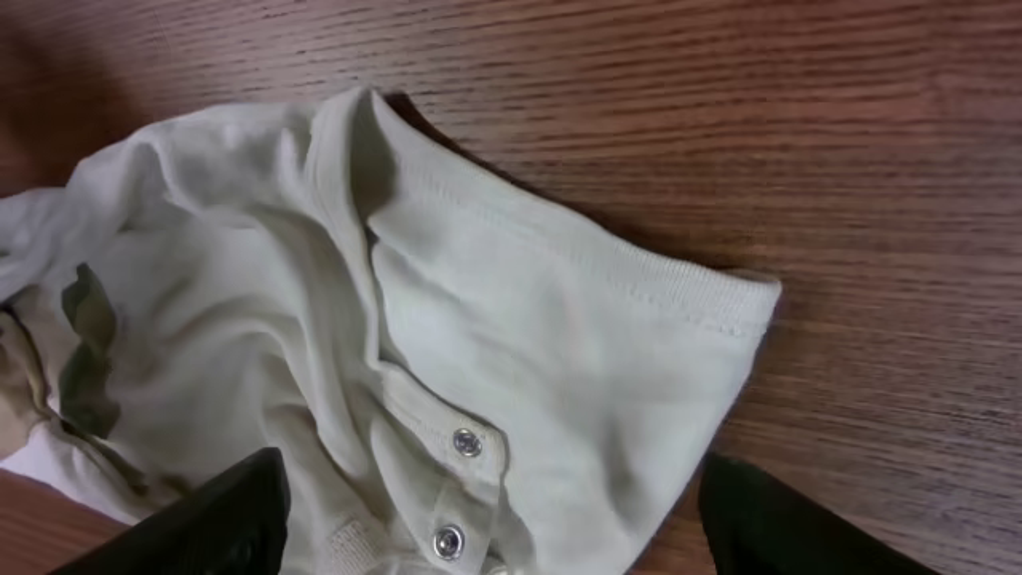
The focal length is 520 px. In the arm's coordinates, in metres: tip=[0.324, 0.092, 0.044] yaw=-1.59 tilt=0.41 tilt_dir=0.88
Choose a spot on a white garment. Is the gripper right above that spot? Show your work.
White garment: pixel (371, 304)
Spot straight below the gripper: (569, 377)
Gap right in the picture ≈ -0.064 m
Gap up in the picture ≈ 0.016 m
Picture right, in the arm's axes = (cos(yaw), sin(yaw)) = (cos(-1.59), sin(-1.59)) = (-0.019, -1.000)
Picture up, in the arm's axes = (-sin(yaw), cos(yaw)) = (1.000, -0.019)
Move = gap right × picture right + gap up × picture up = -0.064 × (-0.019, -1.000) + 0.016 × (1.000, -0.019) = (0.017, 0.064) m
Goal = tip + move = (0.324, 0.092) + (0.017, 0.064) = (0.341, 0.156) m
Length of the move = √(0.017² + 0.064²) = 0.066 m
Lined up (within 0.02 m)? 0.066 ≥ 0.02, so no
